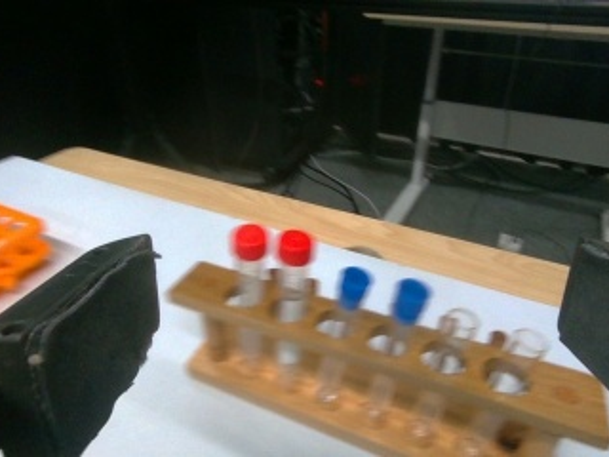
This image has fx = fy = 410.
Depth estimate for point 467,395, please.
about 0.20 m
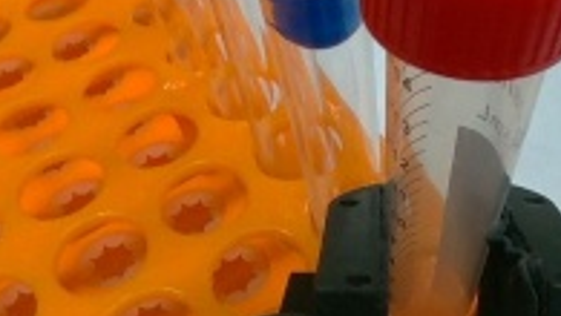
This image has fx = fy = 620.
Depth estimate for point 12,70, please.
about 0.17 m
